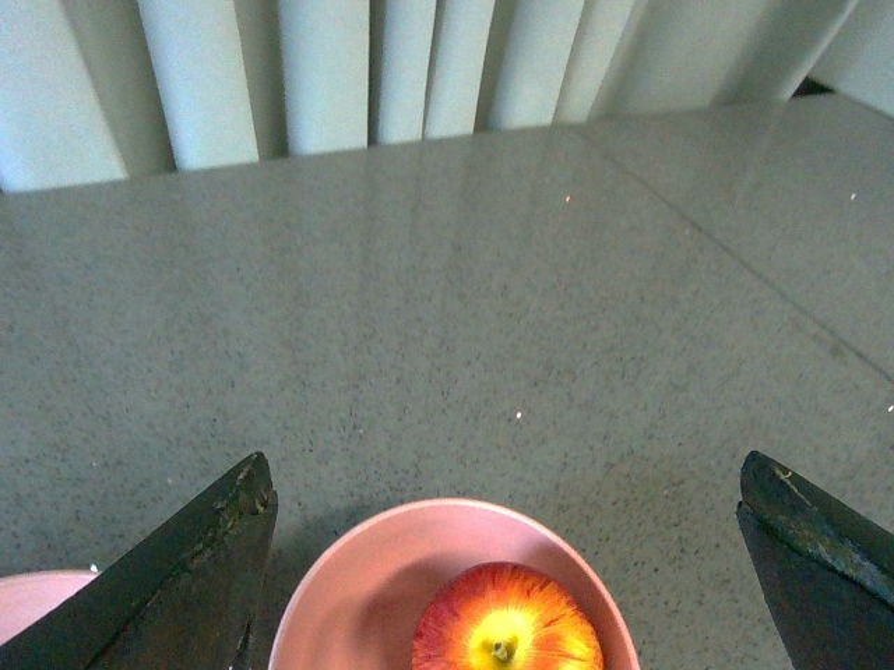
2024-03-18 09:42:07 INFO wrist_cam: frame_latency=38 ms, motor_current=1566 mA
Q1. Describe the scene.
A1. A pink bowl holding a red and yellow apple sits on a gray speckled surface, with part of another pink item at the lower left. Two dark gripper fingers reach in from the bottom corners. Pale vertical panels or folds run along the back.

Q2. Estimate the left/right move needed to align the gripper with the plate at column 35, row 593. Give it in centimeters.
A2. 16.9 cm to the left.

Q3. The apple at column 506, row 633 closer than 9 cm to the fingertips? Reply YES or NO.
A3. NO.

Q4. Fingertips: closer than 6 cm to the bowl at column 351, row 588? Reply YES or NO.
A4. NO.

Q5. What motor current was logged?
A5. The logged motor current was 1566 mA.

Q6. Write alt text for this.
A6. A red and yellow apple sits in a pink bowl on a speckled gray surface, between two dark gripper fingers.

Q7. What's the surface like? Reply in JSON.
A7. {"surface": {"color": "gray", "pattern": "speckled"}}

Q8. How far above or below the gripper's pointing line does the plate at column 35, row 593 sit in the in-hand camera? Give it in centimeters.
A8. 12.4 cm down.

